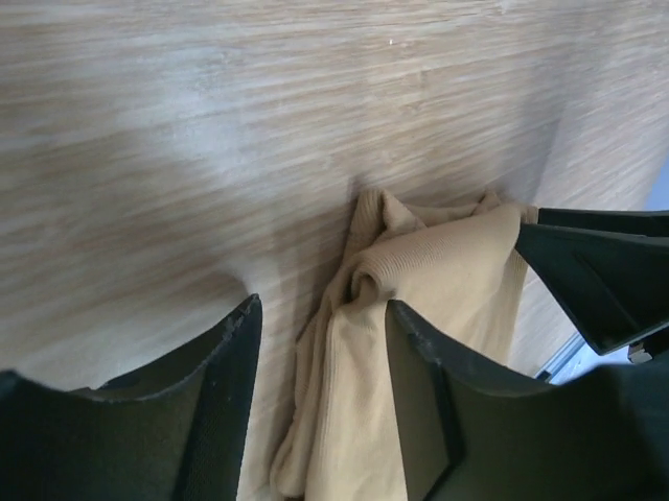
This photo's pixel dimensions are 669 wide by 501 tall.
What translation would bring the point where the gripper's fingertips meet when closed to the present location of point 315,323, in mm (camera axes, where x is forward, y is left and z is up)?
(22, 5, -11)

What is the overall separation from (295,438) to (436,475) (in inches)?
4.73

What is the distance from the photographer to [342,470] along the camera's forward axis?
19.2 centimetres

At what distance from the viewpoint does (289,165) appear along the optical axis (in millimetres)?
137

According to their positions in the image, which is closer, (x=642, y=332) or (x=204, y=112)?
(x=204, y=112)

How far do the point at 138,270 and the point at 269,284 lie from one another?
0.05 m

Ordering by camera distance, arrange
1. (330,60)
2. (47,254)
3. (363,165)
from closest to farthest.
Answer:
(47,254)
(330,60)
(363,165)

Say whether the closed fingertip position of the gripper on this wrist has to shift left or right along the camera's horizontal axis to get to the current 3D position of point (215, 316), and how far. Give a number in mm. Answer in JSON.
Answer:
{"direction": "left", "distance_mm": 39}

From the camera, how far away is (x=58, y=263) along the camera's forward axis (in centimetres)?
10.3

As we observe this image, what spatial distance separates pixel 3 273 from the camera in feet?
0.32

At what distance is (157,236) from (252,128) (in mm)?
42

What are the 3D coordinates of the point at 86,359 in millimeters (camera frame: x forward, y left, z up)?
(120, 73, -31)

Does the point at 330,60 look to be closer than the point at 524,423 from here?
No

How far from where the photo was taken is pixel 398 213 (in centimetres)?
16.6

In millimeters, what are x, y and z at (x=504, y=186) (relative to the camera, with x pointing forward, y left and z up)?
(249, -103, 41)

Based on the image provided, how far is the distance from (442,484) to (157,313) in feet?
0.31

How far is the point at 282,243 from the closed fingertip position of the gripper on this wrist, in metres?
0.03

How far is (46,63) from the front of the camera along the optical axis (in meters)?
0.09

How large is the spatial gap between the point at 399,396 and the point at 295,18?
0.369 ft

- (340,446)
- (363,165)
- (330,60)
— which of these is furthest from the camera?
(340,446)

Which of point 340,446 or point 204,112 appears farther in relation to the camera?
point 340,446

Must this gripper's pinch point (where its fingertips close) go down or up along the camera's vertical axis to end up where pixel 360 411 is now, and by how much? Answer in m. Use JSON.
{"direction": "down", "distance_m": 0.053}

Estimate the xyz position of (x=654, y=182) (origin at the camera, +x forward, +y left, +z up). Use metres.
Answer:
(0.516, -0.407, 0.090)

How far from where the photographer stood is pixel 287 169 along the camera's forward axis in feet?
0.45

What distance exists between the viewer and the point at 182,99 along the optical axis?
0.11m

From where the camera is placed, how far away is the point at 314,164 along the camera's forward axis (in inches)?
5.67

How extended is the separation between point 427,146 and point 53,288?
0.15 meters
